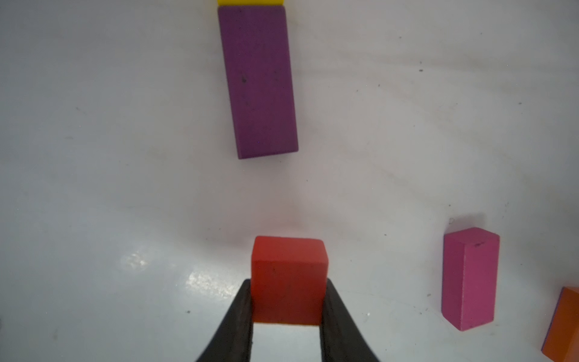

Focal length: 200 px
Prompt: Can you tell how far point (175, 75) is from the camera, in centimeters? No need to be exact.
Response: 9

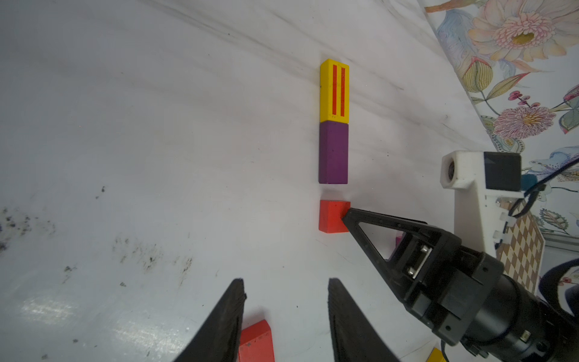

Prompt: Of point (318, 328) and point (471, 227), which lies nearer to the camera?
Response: point (471, 227)

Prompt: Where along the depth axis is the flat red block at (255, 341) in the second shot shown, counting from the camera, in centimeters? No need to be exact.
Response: 17

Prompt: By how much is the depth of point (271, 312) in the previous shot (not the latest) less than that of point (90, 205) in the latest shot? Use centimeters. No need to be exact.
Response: 5

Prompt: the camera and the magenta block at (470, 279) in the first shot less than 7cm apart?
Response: no

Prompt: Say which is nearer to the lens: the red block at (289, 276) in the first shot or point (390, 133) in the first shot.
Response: red block at (289, 276) in the first shot

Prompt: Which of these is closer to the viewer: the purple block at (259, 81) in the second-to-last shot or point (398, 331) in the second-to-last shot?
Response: purple block at (259, 81) in the second-to-last shot

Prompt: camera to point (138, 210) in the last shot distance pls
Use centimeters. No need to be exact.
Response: 14

